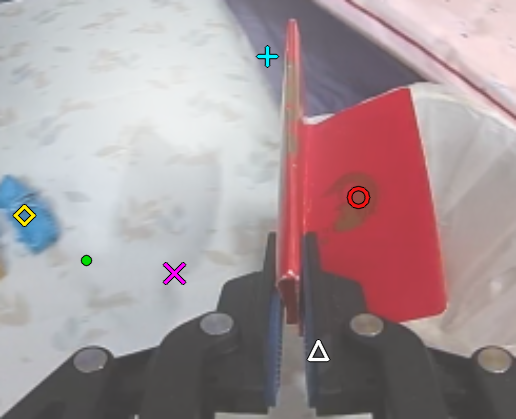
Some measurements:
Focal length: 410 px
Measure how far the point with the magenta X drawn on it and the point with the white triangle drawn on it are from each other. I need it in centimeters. It's about 17.8 cm.
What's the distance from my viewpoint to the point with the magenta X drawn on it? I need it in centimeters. It's roughly 24.3 cm from the lens.
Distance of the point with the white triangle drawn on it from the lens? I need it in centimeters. Approximately 7.6 cm.
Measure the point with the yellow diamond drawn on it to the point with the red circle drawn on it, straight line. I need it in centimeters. roughly 20.6 cm
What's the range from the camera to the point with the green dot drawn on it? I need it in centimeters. Approximately 23.7 cm.
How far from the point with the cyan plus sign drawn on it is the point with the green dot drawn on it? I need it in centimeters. It's about 60.3 cm.
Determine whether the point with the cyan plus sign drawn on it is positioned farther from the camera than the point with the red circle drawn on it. Yes
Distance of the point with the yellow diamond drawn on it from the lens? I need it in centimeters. Roughly 22.9 cm.
